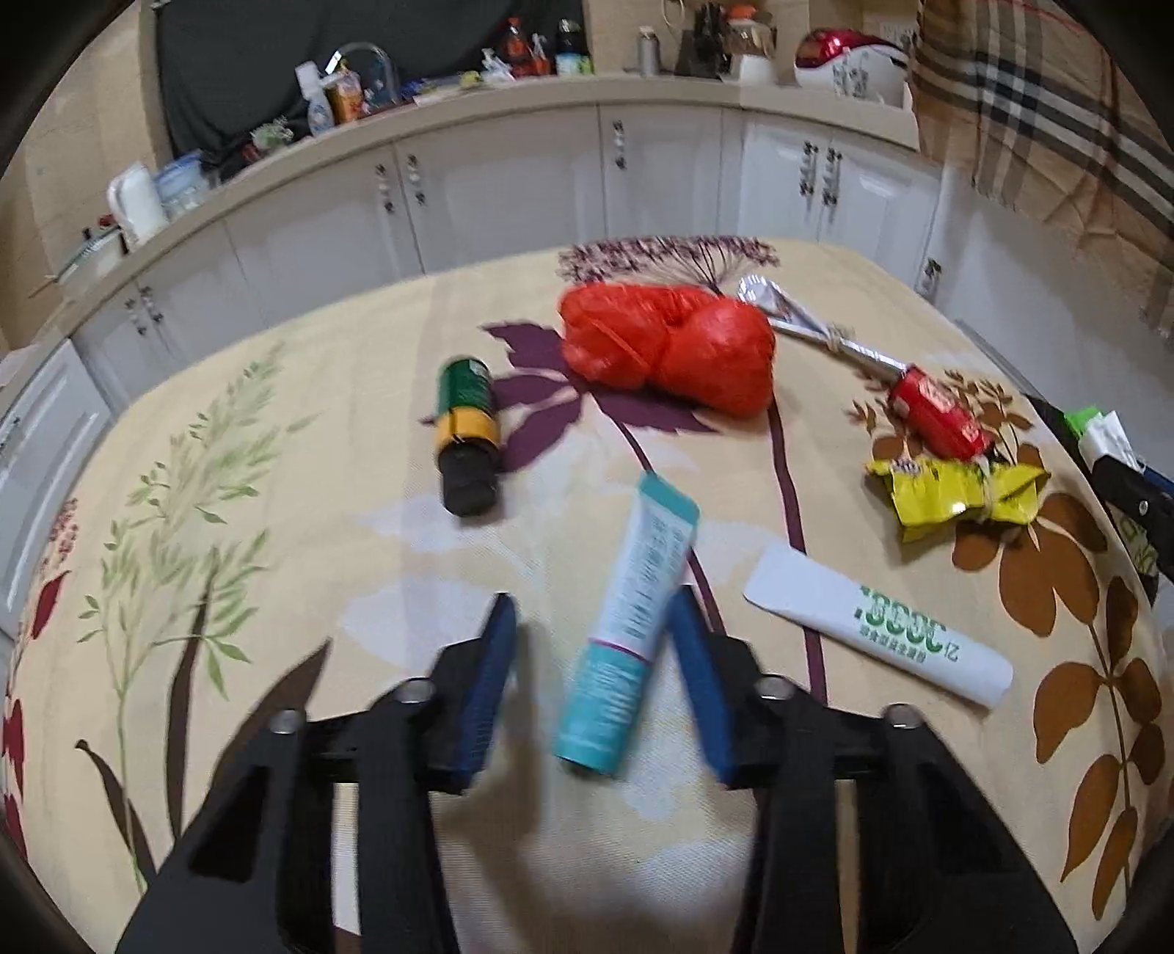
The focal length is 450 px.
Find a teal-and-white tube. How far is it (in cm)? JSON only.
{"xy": [632, 624], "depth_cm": 11.5}
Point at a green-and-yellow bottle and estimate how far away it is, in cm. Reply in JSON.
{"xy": [467, 434], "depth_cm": 15.2}
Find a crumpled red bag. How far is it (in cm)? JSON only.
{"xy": [672, 346], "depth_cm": 16.6}
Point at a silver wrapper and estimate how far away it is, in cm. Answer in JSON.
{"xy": [800, 320], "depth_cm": 20.9}
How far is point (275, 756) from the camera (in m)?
0.054
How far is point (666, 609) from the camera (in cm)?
12.3
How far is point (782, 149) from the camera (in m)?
0.680
